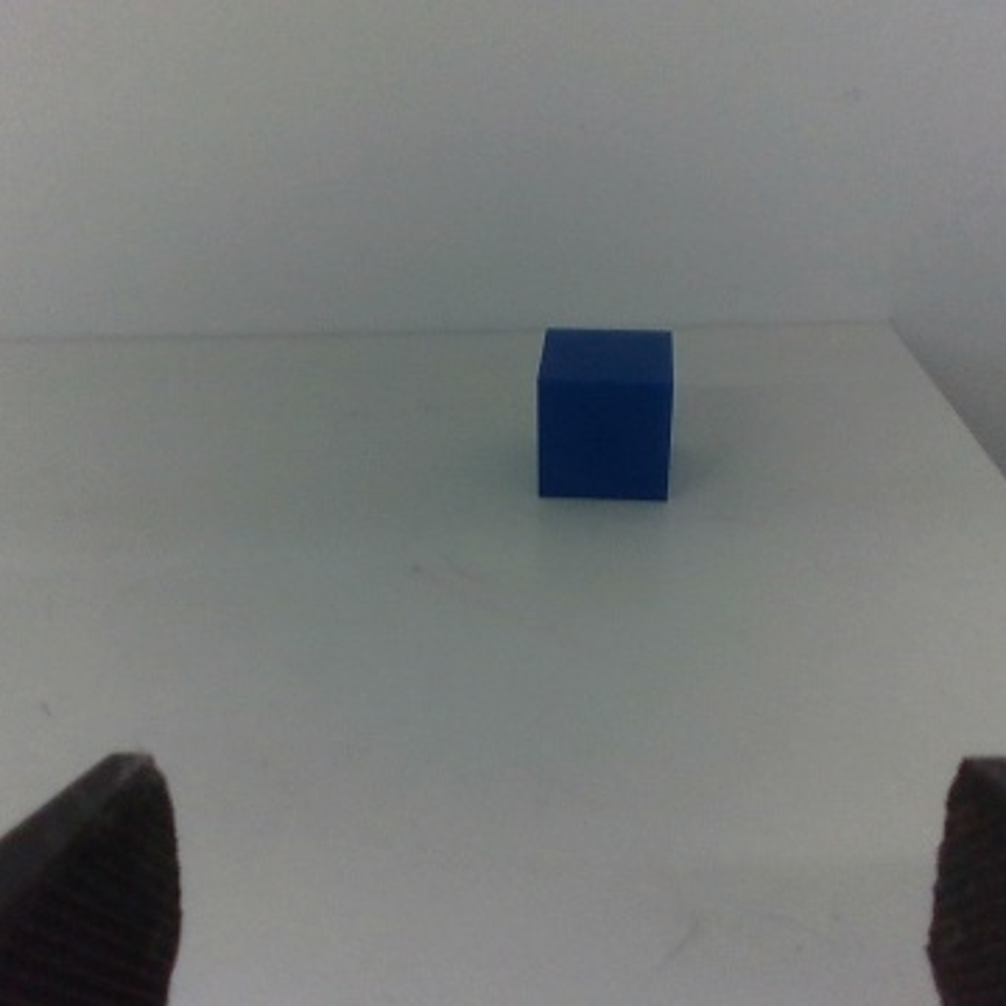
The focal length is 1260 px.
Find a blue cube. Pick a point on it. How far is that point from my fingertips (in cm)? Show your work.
Where the fingertips would meet: at (554, 850), depth: about 11.9 cm
Blue cube: at (604, 412), depth: about 46.9 cm
Forward = object depth - fingertip depth = 46.9 - 11.9 = 35.0 cm
Right of the fingertips: about 4.1 cm
Down from the fingertips: about -6.8 cm
Straight-line distance = sqrt(forward^2 + right^2 + down^2) = sqrt(35.0^2 + 4.1^2 + (-6.8)^2) = 35.9 cm
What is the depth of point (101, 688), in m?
0.39
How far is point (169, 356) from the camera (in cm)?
63.3
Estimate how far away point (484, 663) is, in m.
0.40
